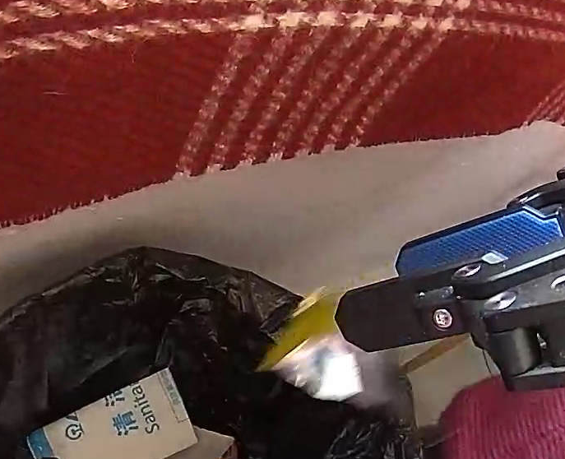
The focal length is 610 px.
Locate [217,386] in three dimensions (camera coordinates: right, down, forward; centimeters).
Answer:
(-4.1, 10.1, 38.7)

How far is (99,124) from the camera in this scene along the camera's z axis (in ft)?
0.55

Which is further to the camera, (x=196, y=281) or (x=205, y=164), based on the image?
(x=196, y=281)

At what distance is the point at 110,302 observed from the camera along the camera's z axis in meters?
0.33

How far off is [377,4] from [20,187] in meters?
0.12

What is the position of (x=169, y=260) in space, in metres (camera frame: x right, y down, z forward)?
(-0.061, 0.016, 0.326)

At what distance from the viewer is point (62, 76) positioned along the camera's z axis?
0.14m

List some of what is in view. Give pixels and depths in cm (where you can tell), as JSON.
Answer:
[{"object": "white sachet", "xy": [124, 426]}, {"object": "black bag", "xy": [115, 317], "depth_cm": 33.7}]

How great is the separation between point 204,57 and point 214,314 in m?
0.20

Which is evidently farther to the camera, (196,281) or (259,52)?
(196,281)

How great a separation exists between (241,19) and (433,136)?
0.15m

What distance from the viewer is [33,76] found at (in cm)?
13.8

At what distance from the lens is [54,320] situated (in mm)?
306

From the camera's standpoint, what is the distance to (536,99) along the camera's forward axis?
0.30 metres

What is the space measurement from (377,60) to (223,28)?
0.230 ft

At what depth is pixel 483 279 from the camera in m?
0.14

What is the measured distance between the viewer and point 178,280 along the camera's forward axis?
0.33 metres
